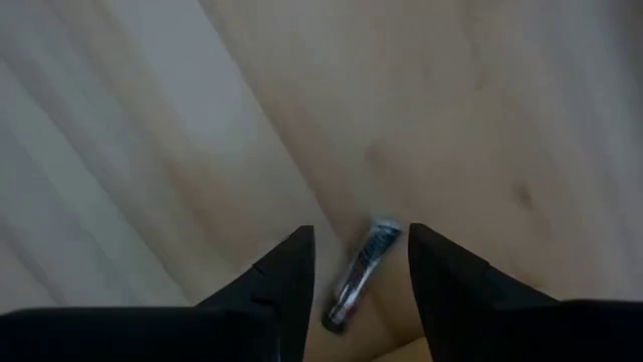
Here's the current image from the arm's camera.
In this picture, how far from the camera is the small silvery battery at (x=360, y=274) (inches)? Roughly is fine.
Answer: 5 inches
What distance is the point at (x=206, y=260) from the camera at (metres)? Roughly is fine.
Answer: 0.11 metres
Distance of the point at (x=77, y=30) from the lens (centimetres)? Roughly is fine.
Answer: 10 centimetres
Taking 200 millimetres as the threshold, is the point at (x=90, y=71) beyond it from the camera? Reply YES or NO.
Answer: NO
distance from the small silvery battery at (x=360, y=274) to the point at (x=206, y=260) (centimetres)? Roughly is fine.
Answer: 5 centimetres
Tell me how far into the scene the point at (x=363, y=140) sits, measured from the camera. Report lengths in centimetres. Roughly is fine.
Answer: 11 centimetres
